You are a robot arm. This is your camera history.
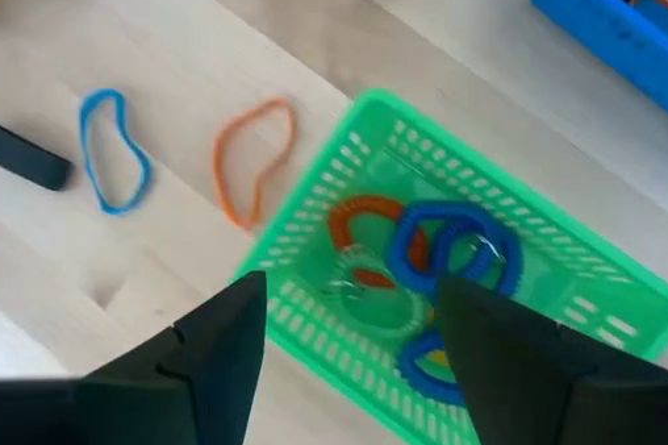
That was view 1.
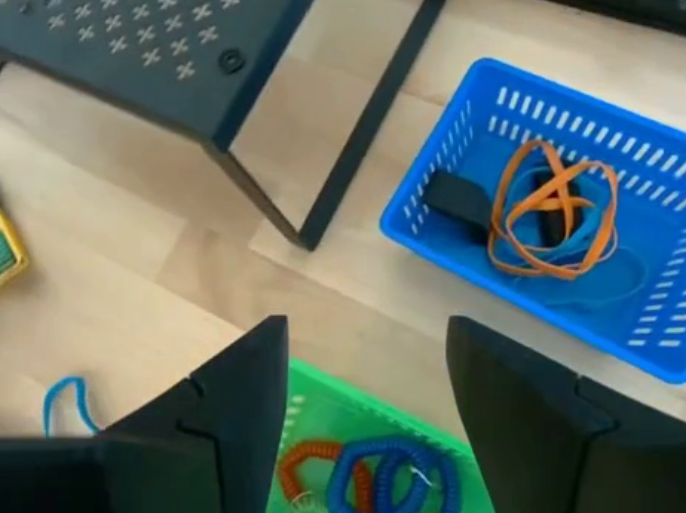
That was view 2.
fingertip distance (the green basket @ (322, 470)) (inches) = 7.4
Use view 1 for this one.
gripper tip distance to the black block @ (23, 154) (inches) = 9.2
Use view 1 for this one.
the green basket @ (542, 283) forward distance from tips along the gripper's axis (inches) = 3.8
